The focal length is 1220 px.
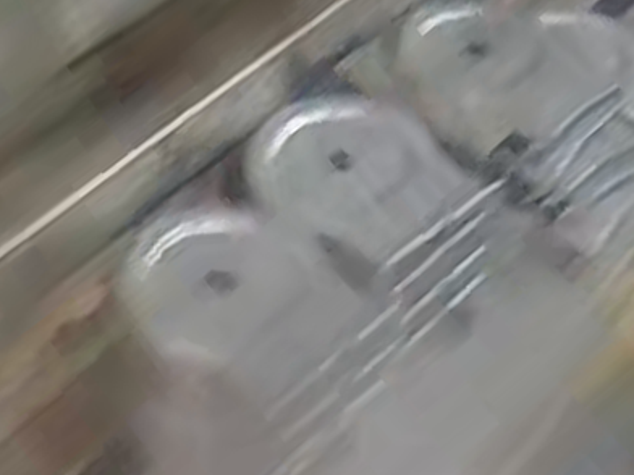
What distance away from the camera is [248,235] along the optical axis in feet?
1.99

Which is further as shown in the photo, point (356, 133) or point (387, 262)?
point (356, 133)

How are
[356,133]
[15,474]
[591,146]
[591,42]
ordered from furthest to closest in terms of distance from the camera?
[591,42], [591,146], [356,133], [15,474]

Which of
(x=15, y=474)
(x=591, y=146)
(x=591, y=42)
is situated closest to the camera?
(x=15, y=474)

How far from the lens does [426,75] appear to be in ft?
2.30

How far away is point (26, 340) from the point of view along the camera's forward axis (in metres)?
0.62

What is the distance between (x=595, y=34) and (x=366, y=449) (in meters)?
0.35

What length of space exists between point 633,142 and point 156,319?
1.142 ft

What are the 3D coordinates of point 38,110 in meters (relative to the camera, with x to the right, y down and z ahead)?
(-0.128, -0.058, 0.556)

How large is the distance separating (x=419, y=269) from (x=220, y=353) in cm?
11.3

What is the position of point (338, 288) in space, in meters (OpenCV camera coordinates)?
(0.010, 0.024, 0.582)

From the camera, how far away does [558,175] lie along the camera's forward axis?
27.83 inches

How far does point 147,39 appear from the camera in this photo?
0.58m

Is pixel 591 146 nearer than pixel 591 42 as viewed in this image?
Yes

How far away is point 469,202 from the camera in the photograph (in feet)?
2.05

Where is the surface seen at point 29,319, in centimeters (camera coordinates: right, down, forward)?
(-14.7, 4.2, 61.7)

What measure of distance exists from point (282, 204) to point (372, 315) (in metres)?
0.08

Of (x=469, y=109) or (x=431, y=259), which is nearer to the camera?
(x=431, y=259)

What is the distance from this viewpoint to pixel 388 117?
66.2 cm

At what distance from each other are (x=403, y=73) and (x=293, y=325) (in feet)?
0.65

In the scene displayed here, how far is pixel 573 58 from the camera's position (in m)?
0.78

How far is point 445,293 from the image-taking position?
64.6 cm
